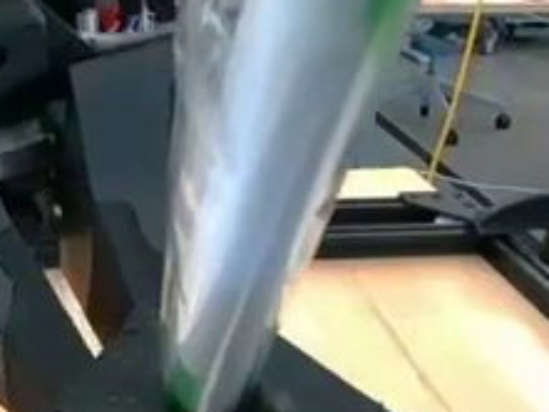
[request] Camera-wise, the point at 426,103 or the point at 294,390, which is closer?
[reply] point at 294,390
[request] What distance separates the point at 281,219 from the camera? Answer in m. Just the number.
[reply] 0.074
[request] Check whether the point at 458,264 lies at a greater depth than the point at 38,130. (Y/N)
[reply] Y
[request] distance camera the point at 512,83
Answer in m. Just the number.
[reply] 4.328
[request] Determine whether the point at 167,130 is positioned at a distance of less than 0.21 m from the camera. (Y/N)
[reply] Y
